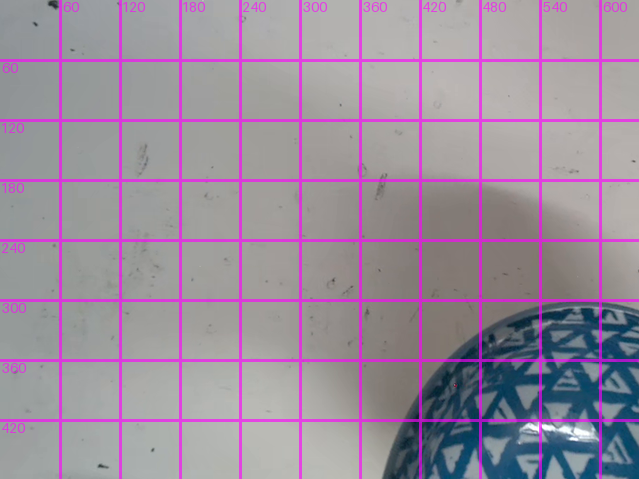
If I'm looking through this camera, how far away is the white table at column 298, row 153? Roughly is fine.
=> 220 mm.
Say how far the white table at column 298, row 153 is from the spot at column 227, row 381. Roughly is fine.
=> 93 mm.
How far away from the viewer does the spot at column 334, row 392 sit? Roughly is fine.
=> 197 mm.
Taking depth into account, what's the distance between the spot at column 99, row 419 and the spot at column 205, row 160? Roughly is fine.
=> 103 mm.
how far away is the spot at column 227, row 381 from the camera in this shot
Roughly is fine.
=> 205 mm.
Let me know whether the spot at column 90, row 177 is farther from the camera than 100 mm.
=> Yes.
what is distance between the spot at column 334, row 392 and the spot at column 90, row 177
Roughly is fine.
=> 129 mm.
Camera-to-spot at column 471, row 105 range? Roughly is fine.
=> 213 mm.
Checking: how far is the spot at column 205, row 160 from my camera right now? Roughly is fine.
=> 226 mm.
